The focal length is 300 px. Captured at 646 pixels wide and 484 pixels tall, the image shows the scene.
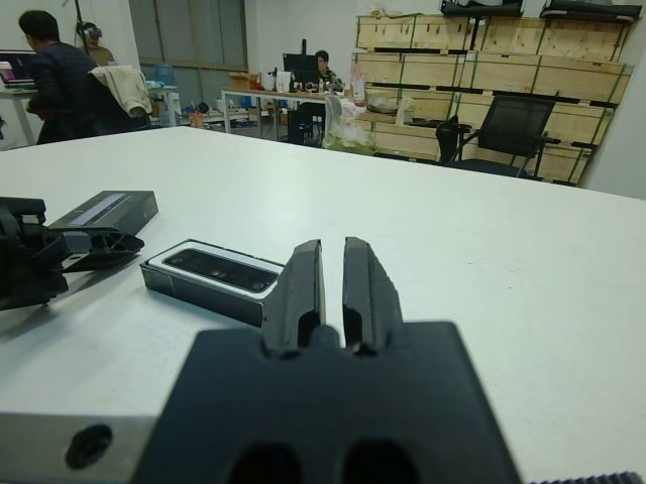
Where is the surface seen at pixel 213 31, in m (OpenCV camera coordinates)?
(-1.615, -3.056, 3.989)

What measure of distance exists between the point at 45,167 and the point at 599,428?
72.9 cm

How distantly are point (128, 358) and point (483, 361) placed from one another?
0.210 m

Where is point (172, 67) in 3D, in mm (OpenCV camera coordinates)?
(-2043, -2427, 3757)

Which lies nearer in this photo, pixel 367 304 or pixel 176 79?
pixel 367 304

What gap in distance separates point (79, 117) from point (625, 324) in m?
2.301

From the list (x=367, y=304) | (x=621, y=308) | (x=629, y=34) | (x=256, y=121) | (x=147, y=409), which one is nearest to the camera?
(x=367, y=304)

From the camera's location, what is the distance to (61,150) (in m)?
0.581

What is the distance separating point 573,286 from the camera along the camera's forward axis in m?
0.261

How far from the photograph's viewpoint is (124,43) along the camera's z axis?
3.151 meters

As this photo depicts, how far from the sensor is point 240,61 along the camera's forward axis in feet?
14.349

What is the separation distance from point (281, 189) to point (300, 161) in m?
0.182

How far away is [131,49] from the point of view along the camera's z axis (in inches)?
126.76

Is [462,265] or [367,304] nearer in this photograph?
[367,304]

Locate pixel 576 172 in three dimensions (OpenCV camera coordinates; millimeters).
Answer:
(1798, -634, 2192)

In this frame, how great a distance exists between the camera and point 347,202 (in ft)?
1.377

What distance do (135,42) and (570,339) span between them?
4.775 metres

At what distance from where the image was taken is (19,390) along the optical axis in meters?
0.146

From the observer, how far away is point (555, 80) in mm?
2030

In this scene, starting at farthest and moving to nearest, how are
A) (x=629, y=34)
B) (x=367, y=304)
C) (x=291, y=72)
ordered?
1. (x=291, y=72)
2. (x=629, y=34)
3. (x=367, y=304)

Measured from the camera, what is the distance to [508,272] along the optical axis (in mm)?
277

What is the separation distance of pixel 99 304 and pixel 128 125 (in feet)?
6.937
